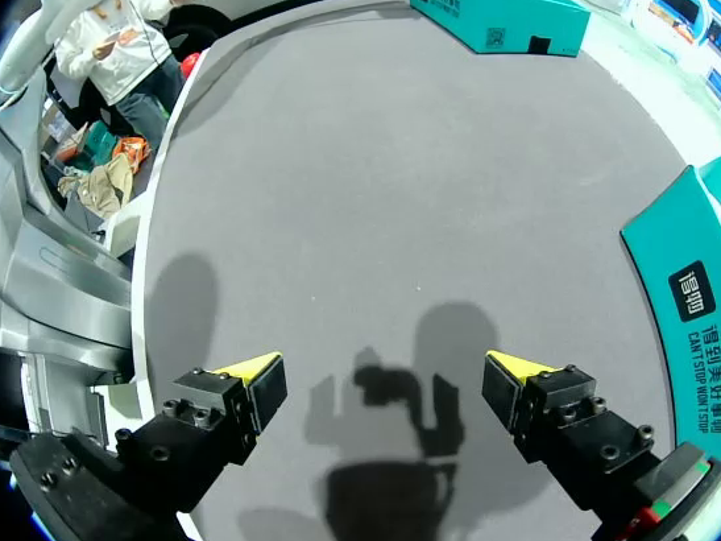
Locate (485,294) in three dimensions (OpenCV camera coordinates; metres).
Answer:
(0.113, 0.023, 0.236)

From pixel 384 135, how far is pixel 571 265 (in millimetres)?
267

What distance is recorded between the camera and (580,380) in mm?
63

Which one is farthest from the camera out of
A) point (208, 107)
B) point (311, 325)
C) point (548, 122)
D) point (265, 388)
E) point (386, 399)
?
point (208, 107)

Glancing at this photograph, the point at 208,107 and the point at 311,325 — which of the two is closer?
the point at 311,325

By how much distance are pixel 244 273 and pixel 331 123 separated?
0.227 meters

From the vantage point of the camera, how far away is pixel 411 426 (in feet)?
0.686

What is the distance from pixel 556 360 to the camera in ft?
0.660

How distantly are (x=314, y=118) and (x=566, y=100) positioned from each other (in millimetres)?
412

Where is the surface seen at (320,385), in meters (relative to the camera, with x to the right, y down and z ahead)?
(-0.037, 0.103, 0.234)

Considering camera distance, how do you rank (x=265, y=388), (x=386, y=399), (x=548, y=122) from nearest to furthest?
(x=265, y=388)
(x=386, y=399)
(x=548, y=122)

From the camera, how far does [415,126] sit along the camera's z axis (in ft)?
1.041

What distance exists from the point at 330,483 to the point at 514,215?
0.321 meters

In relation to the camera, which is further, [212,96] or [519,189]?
[212,96]

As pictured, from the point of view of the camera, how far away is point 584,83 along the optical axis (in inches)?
12.37

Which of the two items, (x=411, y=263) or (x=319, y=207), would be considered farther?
(x=319, y=207)

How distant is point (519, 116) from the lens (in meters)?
0.300

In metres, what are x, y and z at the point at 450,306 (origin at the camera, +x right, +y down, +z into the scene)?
(0.079, 0.033, 0.238)

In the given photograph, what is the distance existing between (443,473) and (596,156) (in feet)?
1.412

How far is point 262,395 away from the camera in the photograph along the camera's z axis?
95 millimetres

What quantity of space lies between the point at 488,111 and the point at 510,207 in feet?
0.534

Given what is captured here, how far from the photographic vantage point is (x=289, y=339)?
9.96 inches

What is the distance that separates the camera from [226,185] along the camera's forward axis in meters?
0.337
